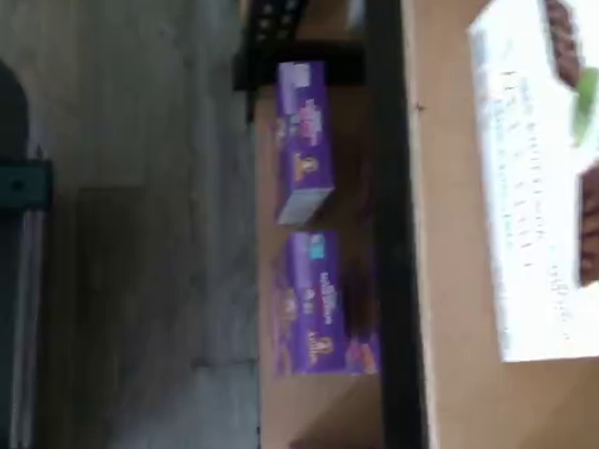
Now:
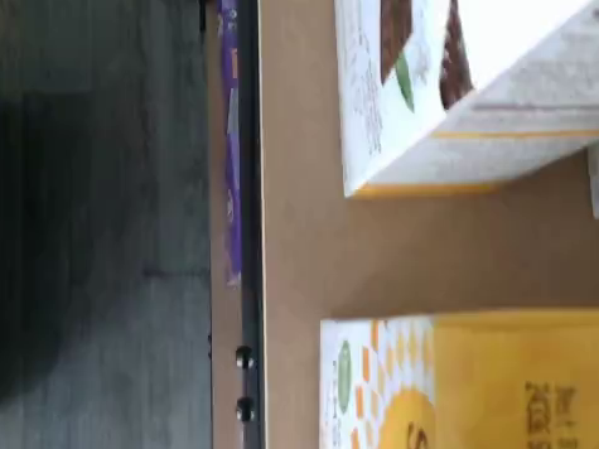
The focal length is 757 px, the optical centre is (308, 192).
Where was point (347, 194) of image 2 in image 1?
[506, 360]
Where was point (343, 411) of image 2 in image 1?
out of view
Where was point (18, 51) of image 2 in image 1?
[73, 145]
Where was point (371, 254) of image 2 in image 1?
[530, 416]
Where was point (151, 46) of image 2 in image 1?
[200, 139]
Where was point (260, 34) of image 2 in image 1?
[420, 209]
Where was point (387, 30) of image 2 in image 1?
[590, 246]
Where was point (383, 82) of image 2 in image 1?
[580, 287]
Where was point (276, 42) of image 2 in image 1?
[435, 216]
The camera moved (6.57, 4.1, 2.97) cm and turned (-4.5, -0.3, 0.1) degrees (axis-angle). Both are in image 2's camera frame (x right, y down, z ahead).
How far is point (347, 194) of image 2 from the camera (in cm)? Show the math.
Same point in image 1: (506, 360)
Lens distortion: small
Without the rotation = (506, 360) rotated by (4.5, 0.3, -0.1) degrees = (508, 298)
Disparity in x = 508 - 347 = 161 px
Pixels from centre = 508 - 308 = 200 px
Depth = (focal length * move right - pixels from centre * move ahead) / disparity = (757 * 6.57 - 200 * 2.97) / 161 = (4973.49 - 594) / 161 = 4379.49 / 161 = 27.2 cm
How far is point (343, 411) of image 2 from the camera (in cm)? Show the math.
Same point in image 1: out of view, so can't triangulate
Depth by eye ~ 21.0 cm
